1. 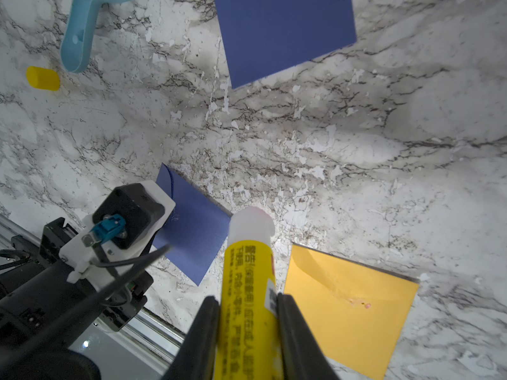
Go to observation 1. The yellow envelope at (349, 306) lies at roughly 22cm from the camera.
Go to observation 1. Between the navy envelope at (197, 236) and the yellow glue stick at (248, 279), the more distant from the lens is the navy envelope.
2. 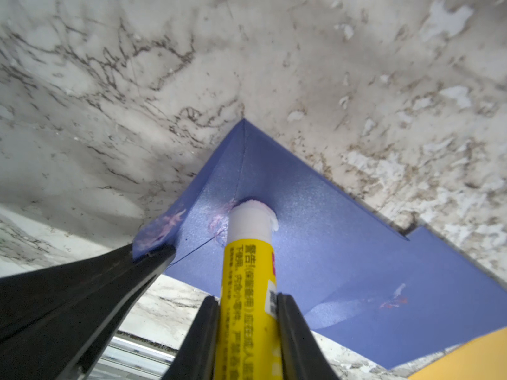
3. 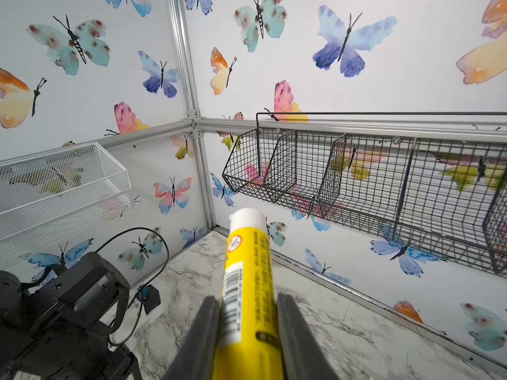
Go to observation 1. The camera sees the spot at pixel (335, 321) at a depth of 22cm.
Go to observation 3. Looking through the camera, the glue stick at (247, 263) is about 9cm away.
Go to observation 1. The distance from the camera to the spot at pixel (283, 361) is 6cm.
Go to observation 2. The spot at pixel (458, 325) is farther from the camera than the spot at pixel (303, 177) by 5cm.
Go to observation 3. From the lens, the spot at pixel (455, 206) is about 39cm away.
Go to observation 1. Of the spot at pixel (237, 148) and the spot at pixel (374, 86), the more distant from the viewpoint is the spot at pixel (237, 148).
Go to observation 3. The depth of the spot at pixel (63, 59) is 45cm.
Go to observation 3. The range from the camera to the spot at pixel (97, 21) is 48cm.
